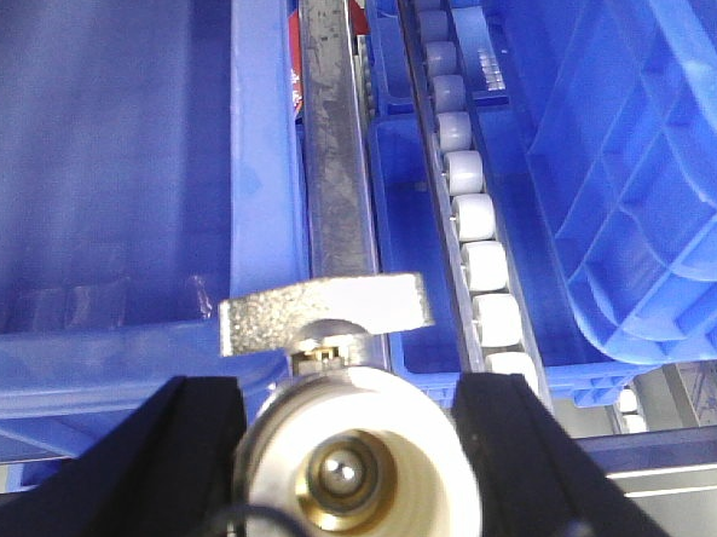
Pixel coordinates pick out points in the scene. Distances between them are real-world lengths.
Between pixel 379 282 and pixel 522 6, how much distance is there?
1.093 ft

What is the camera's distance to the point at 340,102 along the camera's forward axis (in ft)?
1.171

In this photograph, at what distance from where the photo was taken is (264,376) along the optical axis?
7.09 inches

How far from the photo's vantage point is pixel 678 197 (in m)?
0.235

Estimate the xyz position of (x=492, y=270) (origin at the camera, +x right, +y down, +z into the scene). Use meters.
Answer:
(0.082, 0.001, 0.370)

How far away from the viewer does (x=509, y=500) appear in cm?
7.7

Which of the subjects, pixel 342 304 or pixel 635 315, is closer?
pixel 342 304

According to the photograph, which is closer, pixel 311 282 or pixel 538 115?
pixel 311 282

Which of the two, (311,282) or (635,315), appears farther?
(635,315)

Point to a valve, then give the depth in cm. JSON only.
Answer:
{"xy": [354, 469], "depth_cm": 9.8}

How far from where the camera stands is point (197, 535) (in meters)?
0.075

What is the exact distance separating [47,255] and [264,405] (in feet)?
1.026

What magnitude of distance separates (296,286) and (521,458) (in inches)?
2.16

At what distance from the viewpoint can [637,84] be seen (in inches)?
9.72

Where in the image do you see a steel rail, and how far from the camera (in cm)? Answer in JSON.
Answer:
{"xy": [334, 161], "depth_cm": 33.0}

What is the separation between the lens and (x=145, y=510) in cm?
7.5

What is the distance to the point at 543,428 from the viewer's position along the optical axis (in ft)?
0.296

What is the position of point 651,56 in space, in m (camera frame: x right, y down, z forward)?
(0.112, -0.081, 0.231)

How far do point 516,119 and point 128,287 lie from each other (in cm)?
28.0
